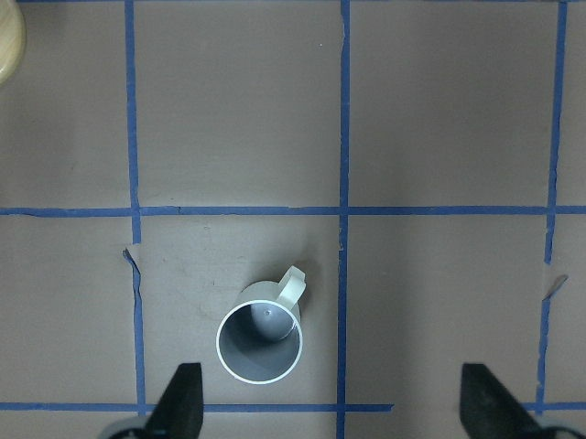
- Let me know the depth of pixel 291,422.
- 0.52 m.
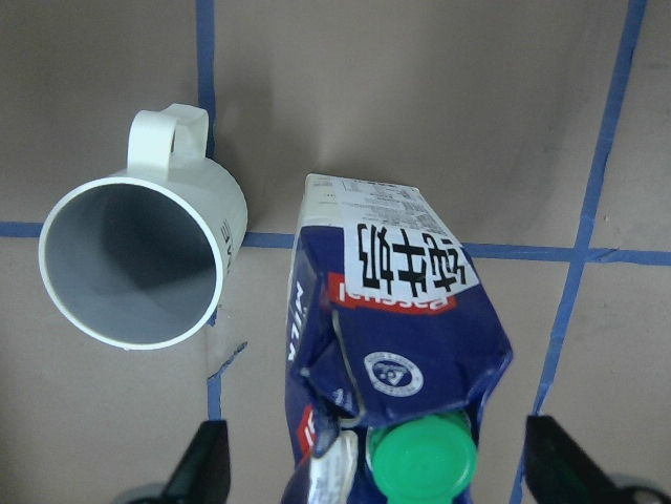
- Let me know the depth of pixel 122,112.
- 0.29 m.
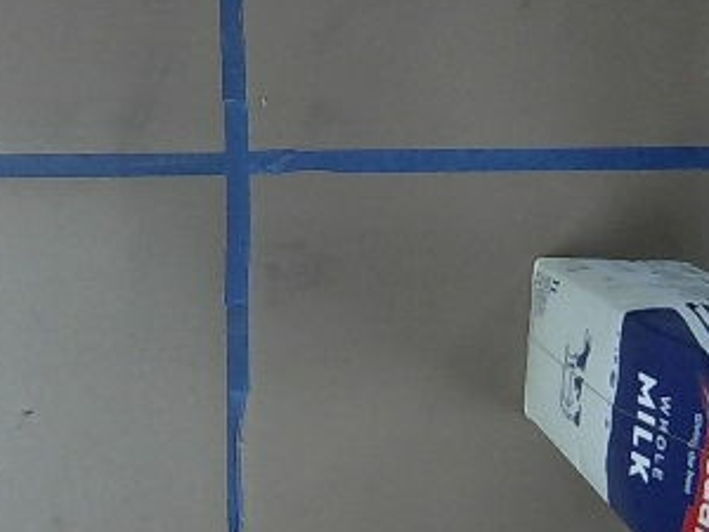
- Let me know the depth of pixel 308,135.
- 0.47 m.
